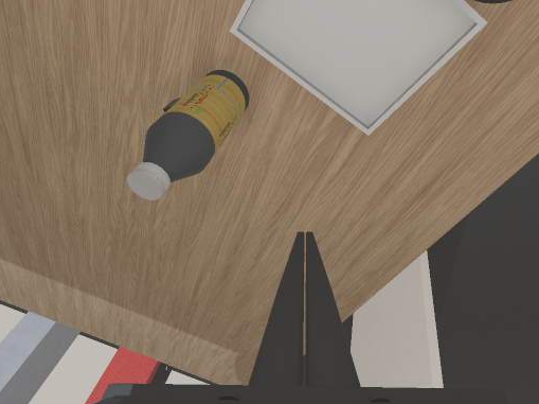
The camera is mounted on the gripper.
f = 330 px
(1) Test item: indicate whether the bottle is located left or right of the gripper.
Solution: Left
(2) Ignoring left-right and up-down, how far ahead of the fingers along the gripper's pointing direction is the bottle, in centimeters?
Solution: ~15.3 centimetres
(3) What lateral and vertical jog brings the TCP onto the line toward the surface at (436,3), in centimeters?
Solution: Right by 11.8 centimetres, up by 9.4 centimetres
(4) What's the left-right, up-down, front-back correction to get the jaws on the tray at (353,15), in centimeters?
Solution: Right by 4.5 centimetres, up by 8.4 centimetres, forward by 23.3 centimetres
(5) how much sideways and how much vertical for the gripper to target the surface at (285,32)
Measure in centimeters.
Solution: Left by 2.2 centimetres, up by 6.7 centimetres
(6) Check: the surface at (192,146) lies to the left of the end effector?
Solution: Yes
(7) how far in front of the tool tip is the surface at (436,3), along the approach
Measure in centimeters.
Solution: ~21.7 centimetres
